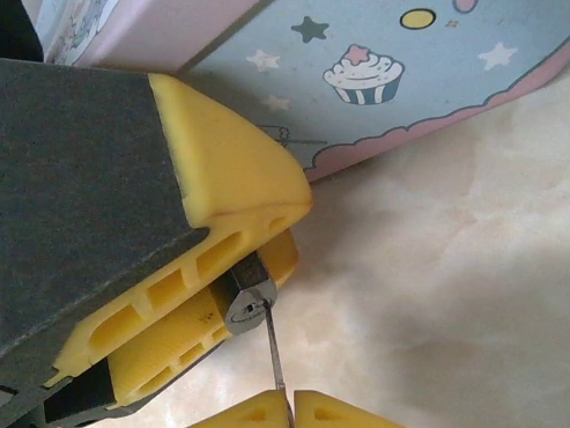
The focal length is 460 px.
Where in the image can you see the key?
(276,363)

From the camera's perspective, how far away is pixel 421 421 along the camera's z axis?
0.103 m

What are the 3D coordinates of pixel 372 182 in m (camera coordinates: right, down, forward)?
(0.026, -0.009, 0.136)

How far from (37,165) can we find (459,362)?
95mm

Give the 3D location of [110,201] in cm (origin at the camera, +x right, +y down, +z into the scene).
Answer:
(-3.0, -0.2, 8.0)

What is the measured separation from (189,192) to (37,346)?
0.115ft

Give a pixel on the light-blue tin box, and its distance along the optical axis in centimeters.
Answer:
[412, 65], 10.2 centimeters

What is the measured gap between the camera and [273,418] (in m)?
0.076

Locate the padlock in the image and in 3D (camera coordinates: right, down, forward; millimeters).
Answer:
(248, 305), at (-9, 23, 114)

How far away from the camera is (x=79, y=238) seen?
74mm

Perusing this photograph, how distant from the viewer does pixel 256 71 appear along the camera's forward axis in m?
0.105

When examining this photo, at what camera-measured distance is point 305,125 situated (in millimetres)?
122

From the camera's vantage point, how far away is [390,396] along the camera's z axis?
0.111 meters

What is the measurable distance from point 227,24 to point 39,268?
0.057 meters

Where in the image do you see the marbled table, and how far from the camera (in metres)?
(516,308), 0.097 metres

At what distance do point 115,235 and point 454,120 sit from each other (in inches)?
3.49

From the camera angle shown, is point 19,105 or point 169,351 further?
point 169,351

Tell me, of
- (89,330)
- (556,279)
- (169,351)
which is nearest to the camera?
(89,330)

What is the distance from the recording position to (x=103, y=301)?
7.1 cm

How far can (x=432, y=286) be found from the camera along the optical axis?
11.2 centimetres

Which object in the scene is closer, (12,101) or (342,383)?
(12,101)
